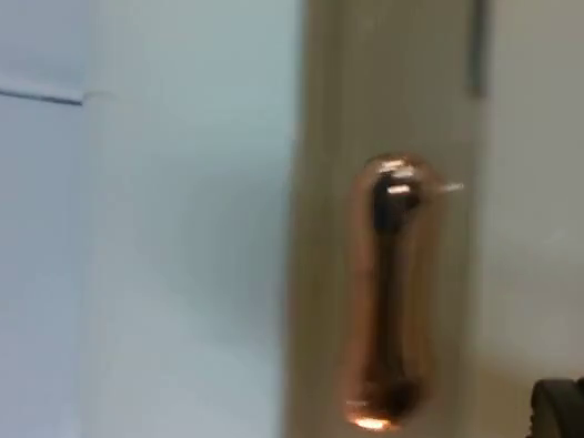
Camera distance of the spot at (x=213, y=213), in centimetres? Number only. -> 45.2
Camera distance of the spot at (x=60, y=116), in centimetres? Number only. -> 45.9
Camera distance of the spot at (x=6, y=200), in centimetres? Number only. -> 44.1
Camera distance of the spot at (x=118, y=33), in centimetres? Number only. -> 48.0
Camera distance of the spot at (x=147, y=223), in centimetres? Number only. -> 48.4
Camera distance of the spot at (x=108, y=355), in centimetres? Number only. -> 50.2
